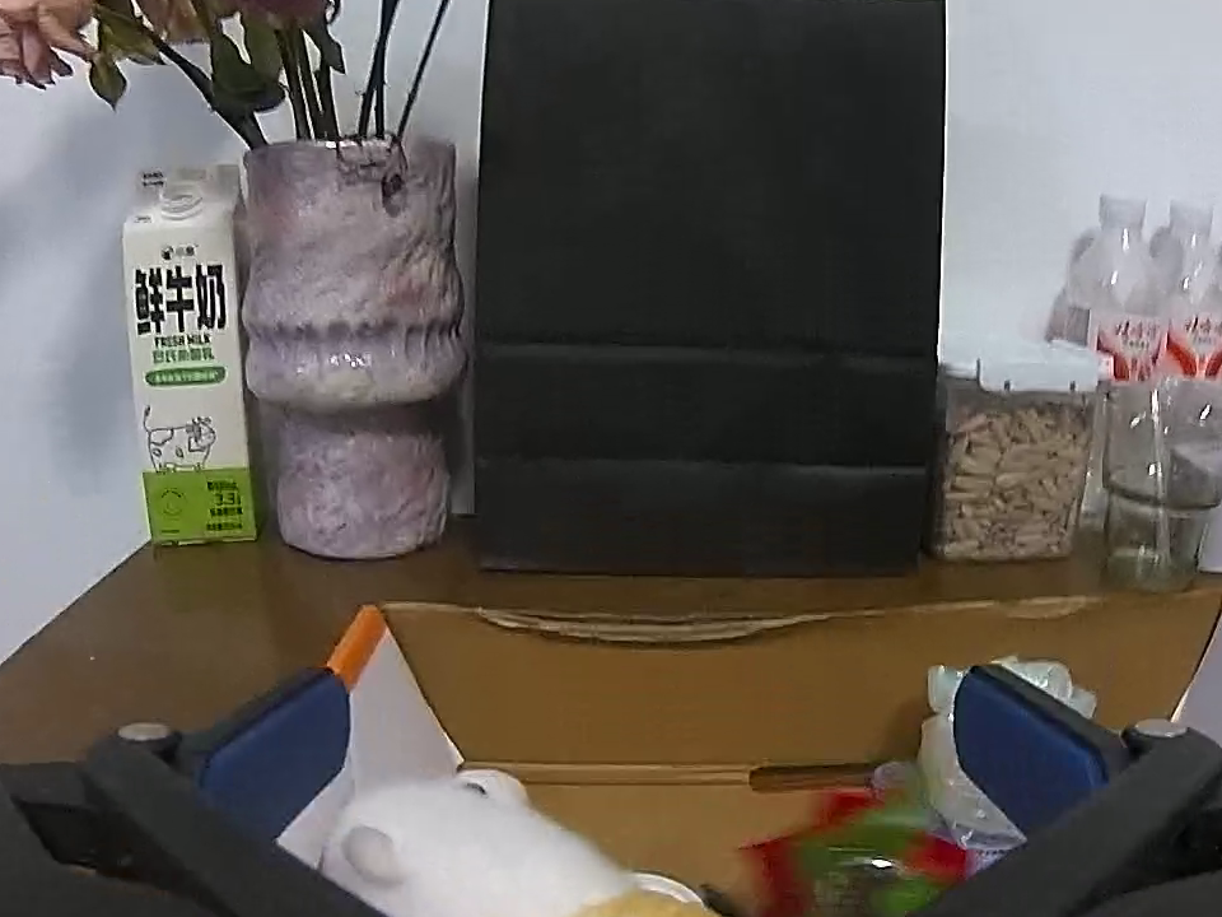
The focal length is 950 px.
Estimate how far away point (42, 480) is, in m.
0.65
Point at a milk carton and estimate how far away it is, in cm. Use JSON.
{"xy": [183, 220], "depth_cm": 51.3}
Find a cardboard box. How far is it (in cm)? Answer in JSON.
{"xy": [677, 744], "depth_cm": 33.5}
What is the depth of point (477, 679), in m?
0.33
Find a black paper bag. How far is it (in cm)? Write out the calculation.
Location: (707, 181)
Edge pixels: (478, 275), (937, 283)
Span in pixels = sqrt((937 - 478)^2 + (283 - 275)^2) = 459 px
Actual span: about 25.1 cm
Distance = focal length * actual span / span in pixels = 950 * 25.1 / 459 = 51.9 cm
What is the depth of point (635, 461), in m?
0.53
